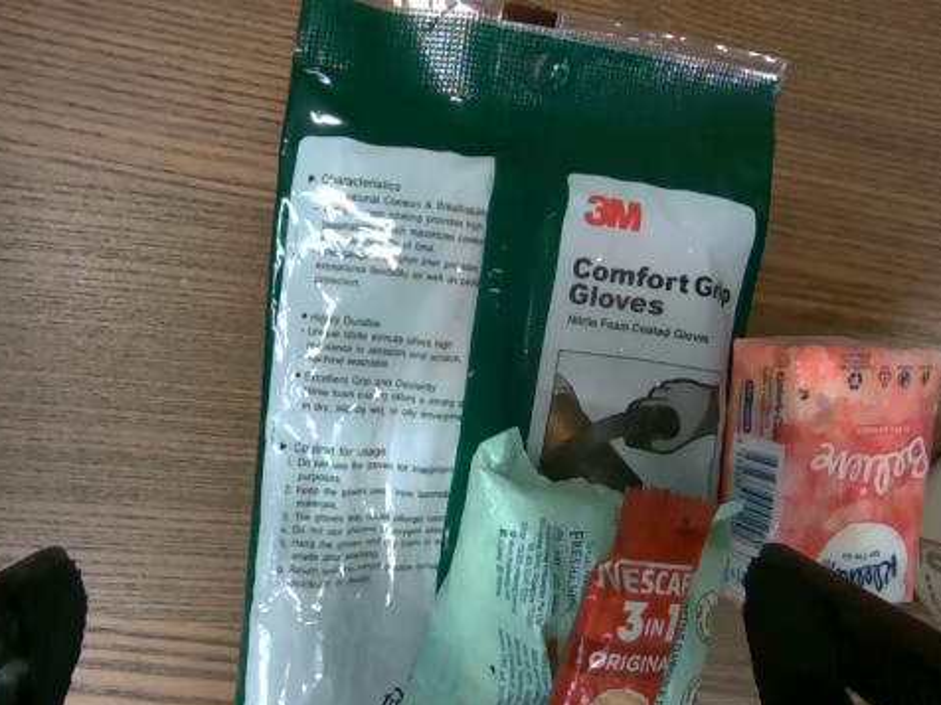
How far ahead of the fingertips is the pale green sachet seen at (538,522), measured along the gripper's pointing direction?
Around 4.1 centimetres to go.

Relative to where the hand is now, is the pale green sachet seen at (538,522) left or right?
Easy: right.

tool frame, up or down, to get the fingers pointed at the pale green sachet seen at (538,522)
Shift down.

